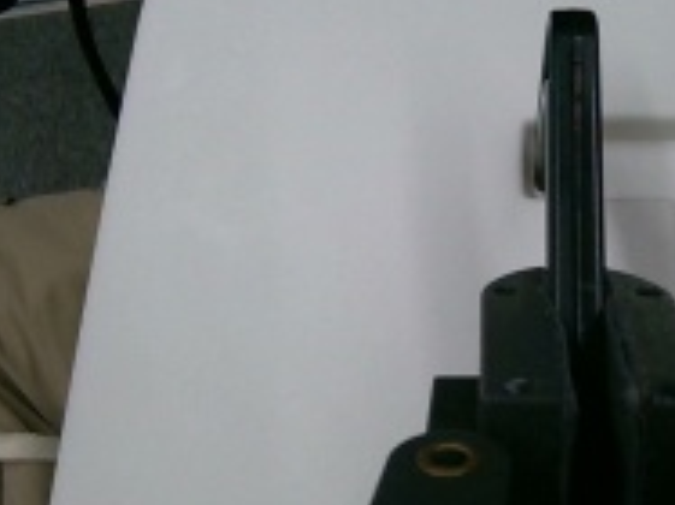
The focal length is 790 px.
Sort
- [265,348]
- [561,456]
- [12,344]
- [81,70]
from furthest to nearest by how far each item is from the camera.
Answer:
[81,70]
[12,344]
[265,348]
[561,456]

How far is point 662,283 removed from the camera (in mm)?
125

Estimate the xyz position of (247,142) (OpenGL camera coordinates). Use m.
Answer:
(-0.016, 0.021, -0.156)

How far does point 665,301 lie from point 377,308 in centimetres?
5.5

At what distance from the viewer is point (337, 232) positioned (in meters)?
0.14

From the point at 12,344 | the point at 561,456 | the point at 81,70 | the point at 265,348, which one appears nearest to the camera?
the point at 561,456

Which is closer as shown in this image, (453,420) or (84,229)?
(453,420)

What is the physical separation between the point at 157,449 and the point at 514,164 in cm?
7.7

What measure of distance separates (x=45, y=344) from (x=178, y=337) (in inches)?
13.76

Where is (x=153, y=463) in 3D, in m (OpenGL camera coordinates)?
(-0.028, -0.033, -0.129)

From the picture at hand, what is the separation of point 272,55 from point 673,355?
110 mm

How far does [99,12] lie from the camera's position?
134.6cm

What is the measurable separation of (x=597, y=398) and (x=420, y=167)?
0.225 ft

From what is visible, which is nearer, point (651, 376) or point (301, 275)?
point (651, 376)

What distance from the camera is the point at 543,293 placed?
0.10 metres

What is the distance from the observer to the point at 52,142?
128.1 cm

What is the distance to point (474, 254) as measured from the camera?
13.4cm

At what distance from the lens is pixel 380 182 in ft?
0.48

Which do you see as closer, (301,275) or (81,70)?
(301,275)

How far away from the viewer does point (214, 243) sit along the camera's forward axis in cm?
14.8

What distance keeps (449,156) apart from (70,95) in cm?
126.0

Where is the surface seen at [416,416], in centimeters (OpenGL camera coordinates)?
(1.3, -2.6, -12.3)

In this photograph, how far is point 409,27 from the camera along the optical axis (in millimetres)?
157
